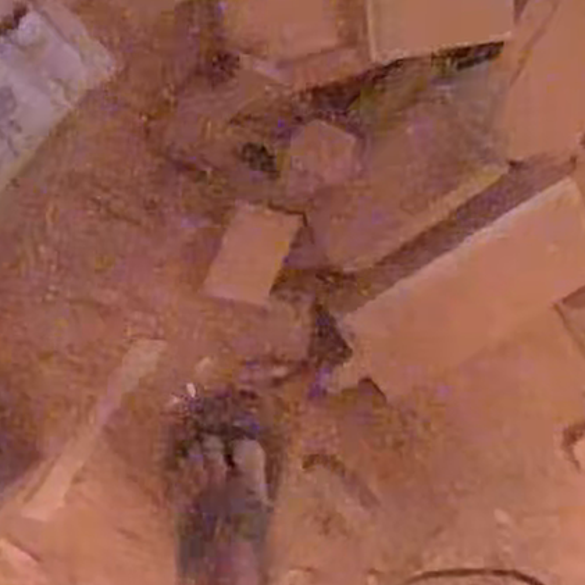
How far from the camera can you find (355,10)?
0.90 m

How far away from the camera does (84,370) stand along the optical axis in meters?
1.01

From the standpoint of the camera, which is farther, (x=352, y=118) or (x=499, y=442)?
(x=499, y=442)

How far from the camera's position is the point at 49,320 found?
983 millimetres

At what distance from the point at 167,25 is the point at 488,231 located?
346 mm

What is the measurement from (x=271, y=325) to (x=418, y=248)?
0.506 ft

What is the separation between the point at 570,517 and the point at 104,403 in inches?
18.24

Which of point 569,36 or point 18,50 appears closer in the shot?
point 18,50

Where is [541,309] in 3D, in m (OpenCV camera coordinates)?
(0.228, 0.015, 1.033)

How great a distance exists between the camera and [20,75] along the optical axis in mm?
452

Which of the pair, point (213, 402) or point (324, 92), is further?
point (213, 402)

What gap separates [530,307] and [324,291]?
19.0 centimetres

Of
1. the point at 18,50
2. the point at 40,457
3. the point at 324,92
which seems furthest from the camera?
the point at 40,457

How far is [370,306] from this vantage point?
1.03 metres

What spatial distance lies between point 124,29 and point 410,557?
58.5 cm

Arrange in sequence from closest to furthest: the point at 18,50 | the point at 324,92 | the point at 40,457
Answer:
the point at 18,50 → the point at 324,92 → the point at 40,457

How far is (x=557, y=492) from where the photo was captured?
1082mm

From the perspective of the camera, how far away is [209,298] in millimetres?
1006

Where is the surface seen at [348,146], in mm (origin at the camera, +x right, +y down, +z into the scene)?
(48, -129, 963)

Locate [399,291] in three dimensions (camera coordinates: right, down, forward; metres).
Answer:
(0.098, -0.002, 1.026)

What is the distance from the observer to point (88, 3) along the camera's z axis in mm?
841

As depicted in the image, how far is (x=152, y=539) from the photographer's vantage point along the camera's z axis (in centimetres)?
108.4

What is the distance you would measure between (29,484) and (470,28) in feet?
1.95
